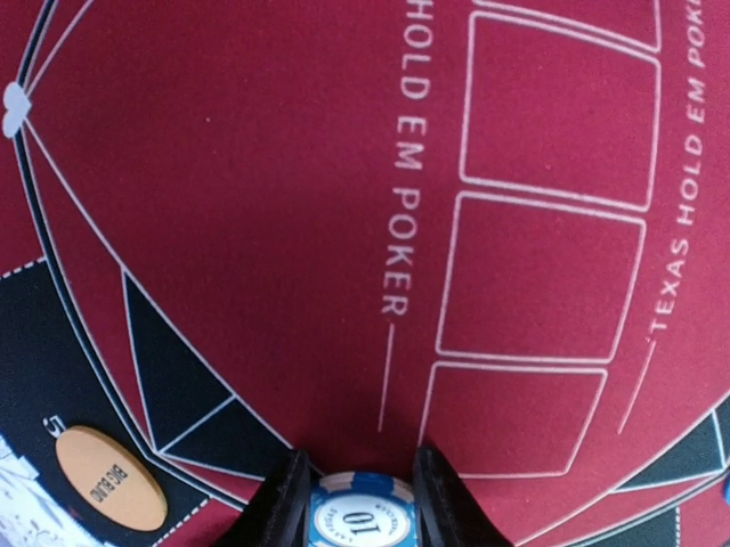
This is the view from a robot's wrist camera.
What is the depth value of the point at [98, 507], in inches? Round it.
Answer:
The point at [98, 507] sits about 4 inches away.
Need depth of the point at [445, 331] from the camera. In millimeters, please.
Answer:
Approximately 81 millimeters.
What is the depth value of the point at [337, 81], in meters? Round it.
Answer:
About 0.07 meters from the camera.
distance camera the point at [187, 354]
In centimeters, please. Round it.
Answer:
Around 9 centimeters.
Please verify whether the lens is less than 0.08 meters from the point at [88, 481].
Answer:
nope
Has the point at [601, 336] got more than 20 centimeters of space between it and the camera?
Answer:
nope
